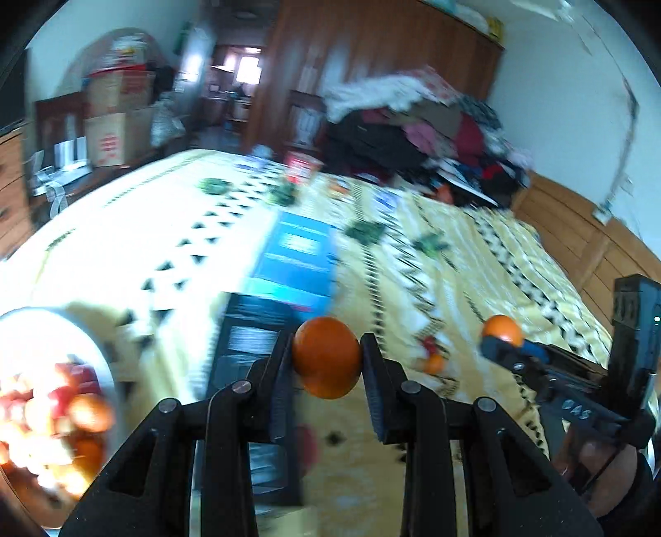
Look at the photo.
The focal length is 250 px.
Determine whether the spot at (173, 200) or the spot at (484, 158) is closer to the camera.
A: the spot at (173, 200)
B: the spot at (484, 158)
A
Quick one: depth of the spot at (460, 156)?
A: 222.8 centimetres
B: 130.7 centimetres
B
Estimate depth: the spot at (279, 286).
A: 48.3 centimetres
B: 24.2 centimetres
B
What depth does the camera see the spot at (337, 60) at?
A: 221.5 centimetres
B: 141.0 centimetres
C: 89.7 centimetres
B
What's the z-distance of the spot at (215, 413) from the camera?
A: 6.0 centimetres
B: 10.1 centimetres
A
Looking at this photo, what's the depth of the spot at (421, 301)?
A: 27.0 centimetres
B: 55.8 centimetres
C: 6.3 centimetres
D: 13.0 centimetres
B
